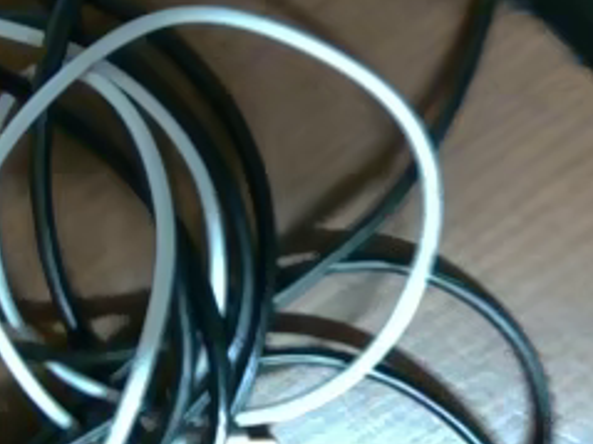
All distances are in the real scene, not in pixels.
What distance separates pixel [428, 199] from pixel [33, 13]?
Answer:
About 90 mm.
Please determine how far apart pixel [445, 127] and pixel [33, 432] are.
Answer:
About 120 mm.
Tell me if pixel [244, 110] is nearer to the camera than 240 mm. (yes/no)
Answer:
Yes.
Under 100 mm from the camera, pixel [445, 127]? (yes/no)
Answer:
No.
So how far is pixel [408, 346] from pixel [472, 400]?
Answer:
About 21 mm.
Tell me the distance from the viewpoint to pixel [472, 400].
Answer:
About 193 mm.
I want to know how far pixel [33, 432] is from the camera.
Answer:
About 187 mm.
